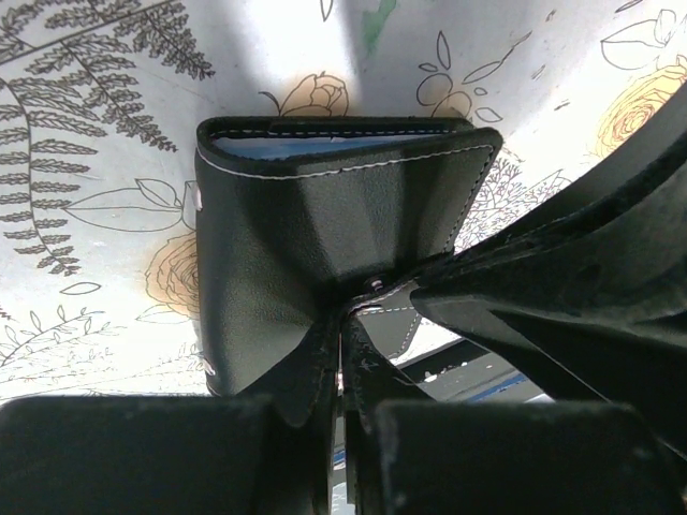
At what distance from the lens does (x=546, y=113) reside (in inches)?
5.37

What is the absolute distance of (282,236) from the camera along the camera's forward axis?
11.1 centimetres

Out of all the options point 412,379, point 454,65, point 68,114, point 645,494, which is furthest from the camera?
point 412,379

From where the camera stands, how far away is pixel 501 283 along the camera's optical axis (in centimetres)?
9.5

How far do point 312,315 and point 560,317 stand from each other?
0.260 ft

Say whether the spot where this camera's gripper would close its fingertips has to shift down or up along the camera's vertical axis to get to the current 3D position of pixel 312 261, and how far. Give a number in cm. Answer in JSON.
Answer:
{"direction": "up", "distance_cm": 1.9}

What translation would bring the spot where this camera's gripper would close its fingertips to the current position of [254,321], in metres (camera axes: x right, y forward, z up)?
(-0.024, -0.016, 0.002)

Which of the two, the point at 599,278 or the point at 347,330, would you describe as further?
the point at 347,330

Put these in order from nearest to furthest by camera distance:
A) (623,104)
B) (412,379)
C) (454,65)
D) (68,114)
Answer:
(68,114) < (454,65) < (623,104) < (412,379)

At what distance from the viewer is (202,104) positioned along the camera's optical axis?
0.321 feet

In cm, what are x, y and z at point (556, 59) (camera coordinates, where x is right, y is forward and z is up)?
(5.7, 12.3, 5.3)

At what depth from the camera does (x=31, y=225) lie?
10.4 centimetres

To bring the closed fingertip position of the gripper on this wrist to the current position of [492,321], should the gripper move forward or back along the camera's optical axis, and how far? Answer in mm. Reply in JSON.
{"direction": "back", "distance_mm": 34}

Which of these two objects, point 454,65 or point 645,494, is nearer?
point 645,494

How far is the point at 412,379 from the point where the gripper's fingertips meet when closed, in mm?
123

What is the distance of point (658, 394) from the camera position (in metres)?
0.086

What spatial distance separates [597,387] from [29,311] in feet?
0.458

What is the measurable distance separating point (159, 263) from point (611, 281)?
4.26 inches

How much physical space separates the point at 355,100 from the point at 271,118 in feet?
0.069

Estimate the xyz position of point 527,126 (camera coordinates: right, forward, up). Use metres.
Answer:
(0.055, 0.138, 0.039)

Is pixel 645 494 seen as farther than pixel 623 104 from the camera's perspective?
No

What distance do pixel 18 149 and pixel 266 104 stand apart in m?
0.051

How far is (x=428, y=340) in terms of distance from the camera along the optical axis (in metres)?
0.223

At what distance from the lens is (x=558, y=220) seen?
0.286 feet

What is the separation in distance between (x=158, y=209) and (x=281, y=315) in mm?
45

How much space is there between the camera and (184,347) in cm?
15.8

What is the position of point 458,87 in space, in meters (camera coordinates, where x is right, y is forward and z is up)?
(0.030, 0.118, 0.044)
